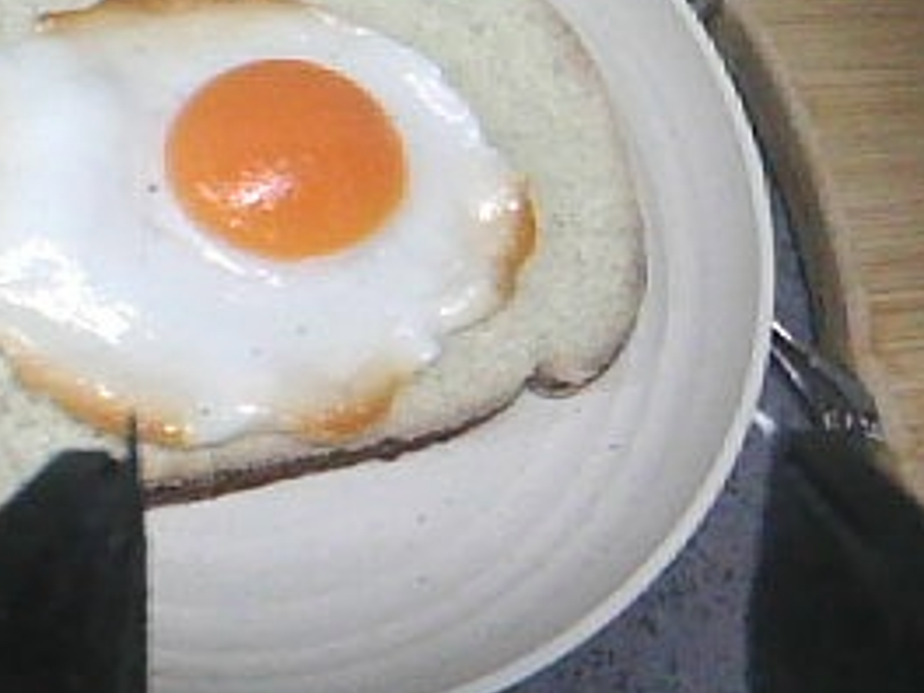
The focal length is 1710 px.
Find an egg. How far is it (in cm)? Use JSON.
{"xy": [218, 211], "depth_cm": 29.1}
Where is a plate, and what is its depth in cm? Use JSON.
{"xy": [358, 596], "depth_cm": 28.5}
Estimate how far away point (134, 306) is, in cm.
28.0
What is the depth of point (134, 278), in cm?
28.2
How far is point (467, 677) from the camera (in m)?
0.266
